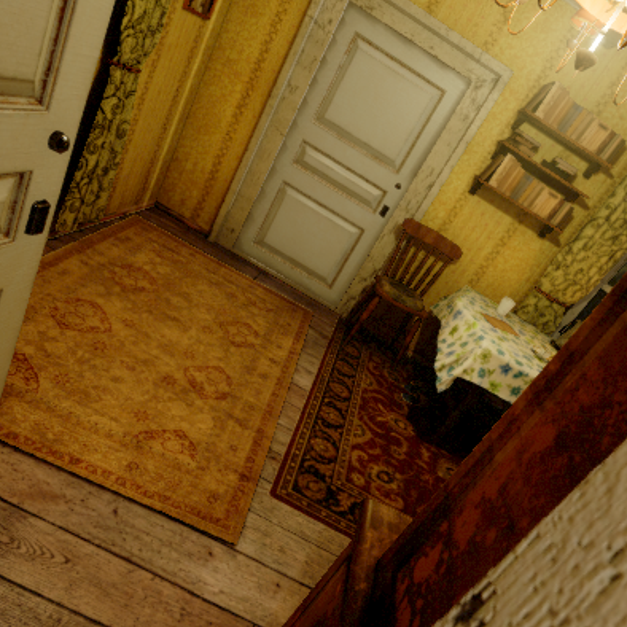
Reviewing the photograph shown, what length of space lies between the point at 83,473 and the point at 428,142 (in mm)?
3473

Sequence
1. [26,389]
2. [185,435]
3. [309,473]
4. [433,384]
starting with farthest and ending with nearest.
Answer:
[433,384] → [309,473] → [185,435] → [26,389]

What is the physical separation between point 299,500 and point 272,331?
62.0 inches

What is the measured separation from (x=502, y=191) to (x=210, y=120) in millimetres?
2421

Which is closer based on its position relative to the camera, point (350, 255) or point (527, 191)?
point (527, 191)

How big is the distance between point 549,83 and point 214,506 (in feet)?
11.7

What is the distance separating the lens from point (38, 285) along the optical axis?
2.92m

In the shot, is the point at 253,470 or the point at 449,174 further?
the point at 449,174

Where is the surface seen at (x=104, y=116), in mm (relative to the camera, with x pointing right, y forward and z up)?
(-1168, 3080, 1091)

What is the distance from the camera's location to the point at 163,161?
4.44 meters

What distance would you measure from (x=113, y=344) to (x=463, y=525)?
2402 millimetres

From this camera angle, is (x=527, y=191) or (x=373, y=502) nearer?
(x=373, y=502)

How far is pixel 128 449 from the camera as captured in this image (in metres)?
2.22

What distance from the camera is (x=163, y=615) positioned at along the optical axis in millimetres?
1689

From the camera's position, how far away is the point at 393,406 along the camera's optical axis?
3732 mm

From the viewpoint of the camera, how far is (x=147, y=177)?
431 cm

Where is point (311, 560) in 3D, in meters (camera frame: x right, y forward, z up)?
(-0.01, 2.17, -1.10)

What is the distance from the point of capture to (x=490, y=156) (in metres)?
4.08

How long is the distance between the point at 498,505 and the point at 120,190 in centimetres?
387

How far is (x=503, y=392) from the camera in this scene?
10.4ft

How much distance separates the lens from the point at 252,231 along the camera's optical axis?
471cm

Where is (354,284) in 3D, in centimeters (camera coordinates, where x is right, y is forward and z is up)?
(38, 464, 25)

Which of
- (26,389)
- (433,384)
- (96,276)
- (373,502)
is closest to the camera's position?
(373,502)
